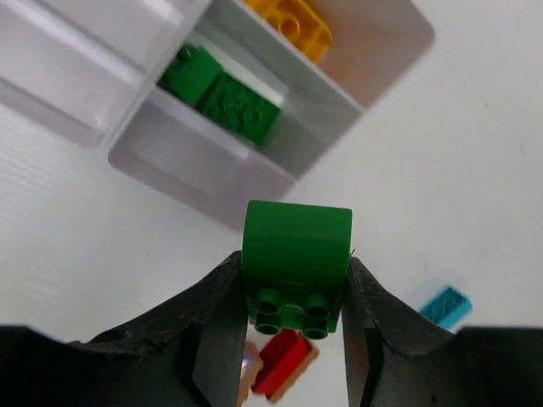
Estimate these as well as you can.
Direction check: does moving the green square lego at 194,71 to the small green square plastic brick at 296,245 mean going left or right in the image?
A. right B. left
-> A
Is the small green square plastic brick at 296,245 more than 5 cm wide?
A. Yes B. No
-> B
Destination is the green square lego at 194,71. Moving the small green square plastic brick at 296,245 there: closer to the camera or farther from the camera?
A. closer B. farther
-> B
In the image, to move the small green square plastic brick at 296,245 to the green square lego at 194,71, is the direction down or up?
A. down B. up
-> B
